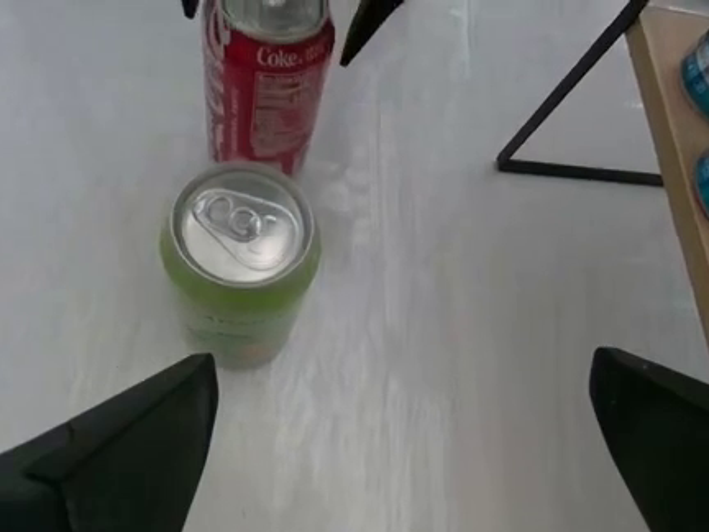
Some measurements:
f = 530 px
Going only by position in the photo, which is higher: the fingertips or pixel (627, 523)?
The fingertips
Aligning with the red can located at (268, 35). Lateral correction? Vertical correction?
Left 51 millimeters / up 83 millimeters
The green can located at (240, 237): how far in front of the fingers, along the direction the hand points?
111 millimeters
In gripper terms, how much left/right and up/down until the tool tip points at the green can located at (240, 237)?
Left 56 millimeters / up 3 millimeters
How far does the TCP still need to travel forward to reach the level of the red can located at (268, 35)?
179 millimeters
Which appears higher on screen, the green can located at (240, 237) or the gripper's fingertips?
The green can located at (240, 237)
